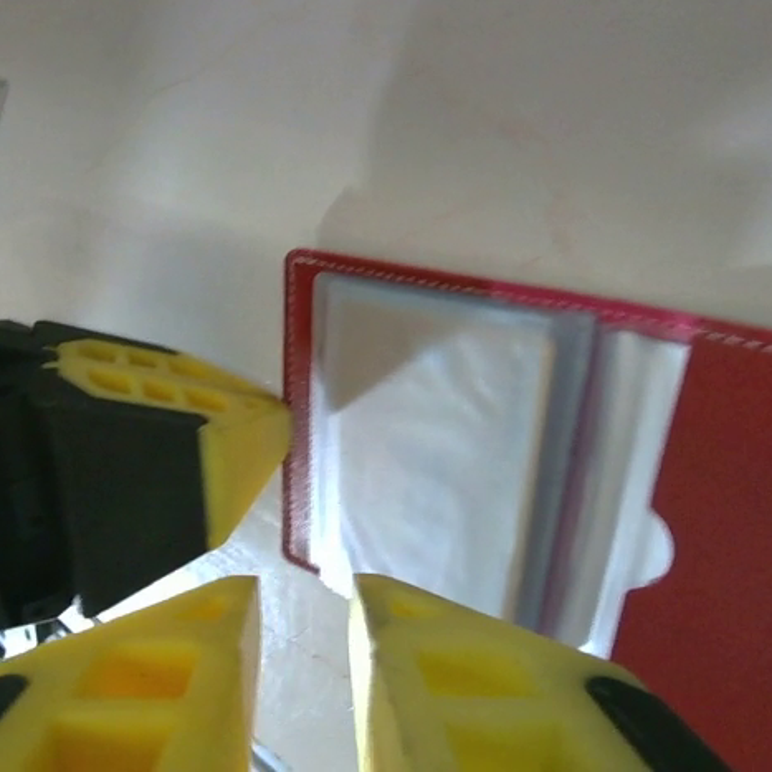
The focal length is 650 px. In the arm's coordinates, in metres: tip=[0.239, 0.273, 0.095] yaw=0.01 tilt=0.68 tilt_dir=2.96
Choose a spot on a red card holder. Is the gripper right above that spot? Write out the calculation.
Red card holder: at (748, 526)
Where the gripper would land: (501, 441)
Gap right in the image ≈ 0.048 m
Gap up in the image ≈ -0.005 m
Image right, in the arm's axes = (cos(yaw), sin(yaw)) = (cos(0.01), sin(0.01)) = (1.000, 0.010)
Image up, in the arm's axes = (-sin(yaw), cos(yaw)) = (-0.010, 1.000)
Move = gap right × image right + gap up × image up = 0.048 × (1.000, 0.010) + (-0.005) × (-0.010, 1.000) = (0.048, -0.005) m
Goal = tip + move = (0.239, 0.273) + (0.048, -0.005) = (0.287, 0.268) m
Distance to move = √(0.048² + (-0.005)²) = 0.048 m
Lined up (within 0.02 m)? 0.048 ≥ 0.02, so no
